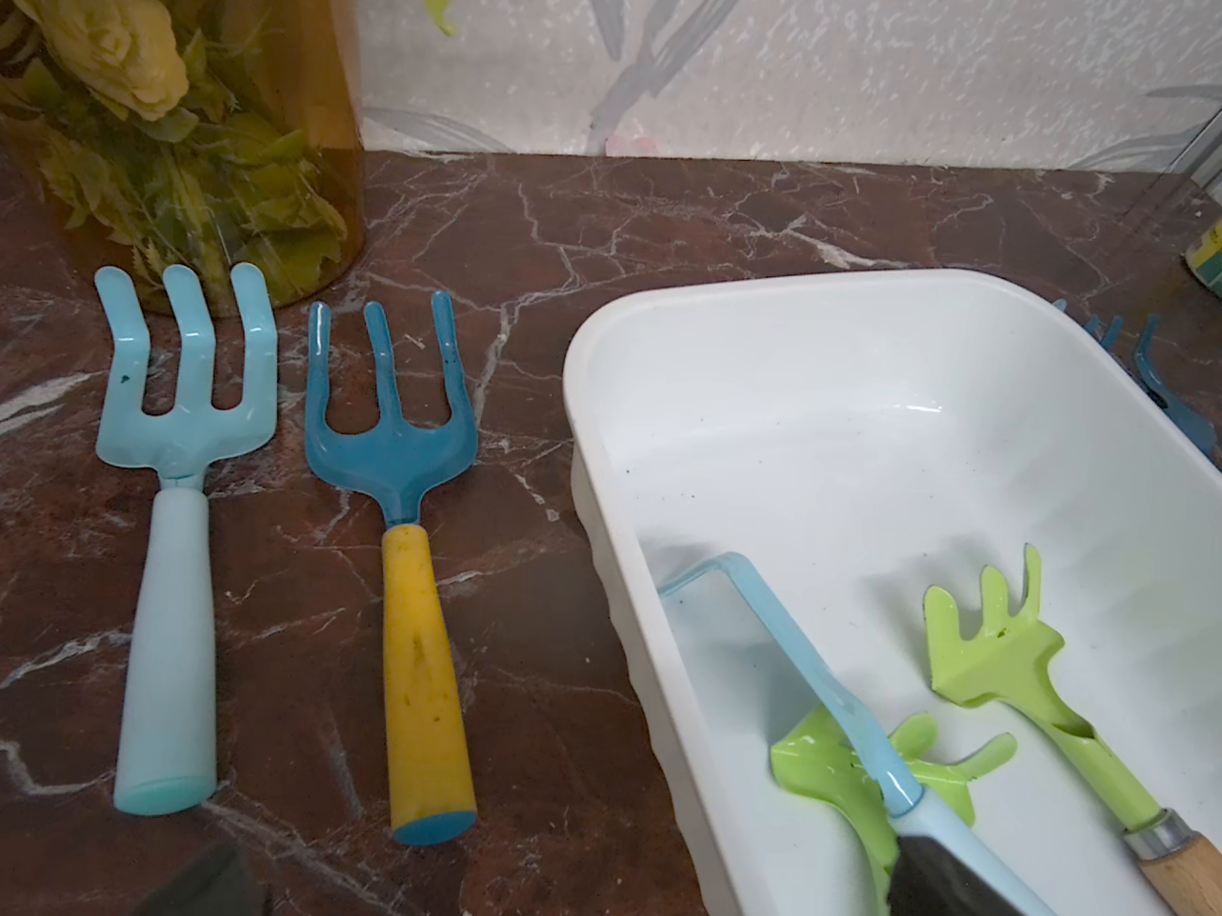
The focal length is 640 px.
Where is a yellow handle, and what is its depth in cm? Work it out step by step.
Position in the image: (430, 765)
Endpoints: (416, 526), (434, 842)
Apparent size = sqrt((434 - 416)^2 + (842 - 526)^2) = 317 px
True size ≈ 10.1 cm
Distance = focal length * true size / apparent size = 640 * 10.1 / 317 = 20.4 cm
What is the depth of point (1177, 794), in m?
0.252
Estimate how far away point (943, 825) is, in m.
0.201
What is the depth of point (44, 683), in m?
0.207
